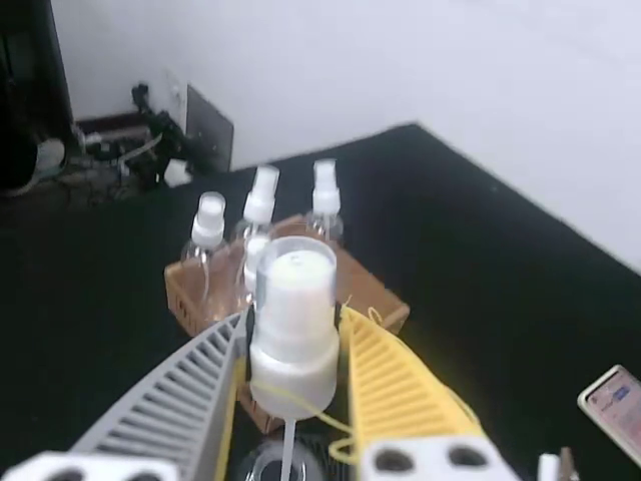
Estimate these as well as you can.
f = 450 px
Out of the capped bottles near column 208, row 225 and the box near column 380, row 297, which is closer in? the capped bottles
What's the distance to pixel column 294, row 413 from the camera position? about 124 mm
How much greater is the camera distance to pixel column 276, row 120 than to pixel column 399, row 103? about 293 mm
Along the viewing direction, how far away is pixel column 600, row 91? about 547 mm
Camera distance of pixel column 257, row 74? about 1059 mm
Q: distance between pixel column 600, row 91 and pixel column 294, row 413? about 595 mm
Less than 320 mm from the camera: is that where pixel column 447, row 107 is? no
I'd like the distance from the camera to pixel column 615, row 78. about 529 mm
